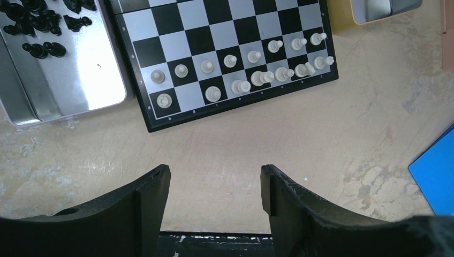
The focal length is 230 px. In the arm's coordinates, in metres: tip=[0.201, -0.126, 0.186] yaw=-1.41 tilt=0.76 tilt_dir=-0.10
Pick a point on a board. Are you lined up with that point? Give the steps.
Board: pixel (186, 32)
Going straight down, the gripper lands at: (193, 136)
Offset right in the picture ~ -0.010 m
Offset up in the picture ~ 0.131 m
Picture right, in the arm's axes = (cos(yaw), sin(yaw)) = (cos(-1.41), sin(-1.41)) = (0.160, -0.987)
Picture up, in the arm's axes = (-sin(yaw), cos(yaw)) = (0.987, 0.160)
Move = offset right * picture right + offset up * picture up = -0.010 * (0.160, -0.987) + 0.131 * (0.987, 0.160) = (0.128, 0.031) m
Goal = tip + move = (0.201, -0.126) + (0.128, 0.031) = (0.329, -0.095) m
Length of the move = sqrt(0.128**2 + 0.031**2) = 0.132 m
Lined up (within 0.02 m)? 0.132 >= 0.02, so no
